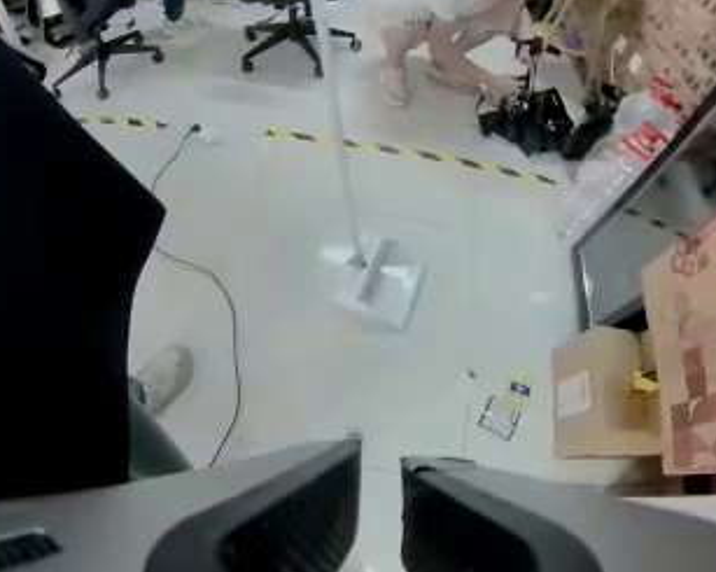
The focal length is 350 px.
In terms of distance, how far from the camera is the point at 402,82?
1.410 m

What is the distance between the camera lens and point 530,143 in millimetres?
1320

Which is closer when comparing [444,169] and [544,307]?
[544,307]

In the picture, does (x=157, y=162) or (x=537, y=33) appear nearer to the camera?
(x=157, y=162)

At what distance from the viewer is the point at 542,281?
1055 mm

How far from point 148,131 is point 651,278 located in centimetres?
175.1

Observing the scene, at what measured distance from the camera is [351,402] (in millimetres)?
871

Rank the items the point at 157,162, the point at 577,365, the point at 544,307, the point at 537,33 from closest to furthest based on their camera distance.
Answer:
the point at 577,365 → the point at 544,307 → the point at 157,162 → the point at 537,33

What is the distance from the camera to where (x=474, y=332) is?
0.968 metres

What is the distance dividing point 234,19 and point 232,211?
5.195ft

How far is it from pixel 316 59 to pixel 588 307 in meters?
1.526

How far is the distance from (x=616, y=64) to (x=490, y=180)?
114.0 cm

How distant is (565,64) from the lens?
1.817 metres

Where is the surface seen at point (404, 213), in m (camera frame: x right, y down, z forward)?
(0.155, -0.243, 1.151)

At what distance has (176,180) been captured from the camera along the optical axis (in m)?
1.183

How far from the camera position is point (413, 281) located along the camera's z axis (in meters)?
1.026

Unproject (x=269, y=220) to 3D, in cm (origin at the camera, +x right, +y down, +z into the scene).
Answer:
(-28.9, -21.0, 111.5)

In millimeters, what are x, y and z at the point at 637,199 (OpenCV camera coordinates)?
(758, -230, 772)

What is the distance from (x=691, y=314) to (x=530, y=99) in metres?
1.261

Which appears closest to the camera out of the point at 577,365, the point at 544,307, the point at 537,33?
the point at 577,365

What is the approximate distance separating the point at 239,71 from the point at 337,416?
161.2 centimetres

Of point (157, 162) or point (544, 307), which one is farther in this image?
point (157, 162)

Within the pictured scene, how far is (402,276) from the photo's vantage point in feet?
3.377
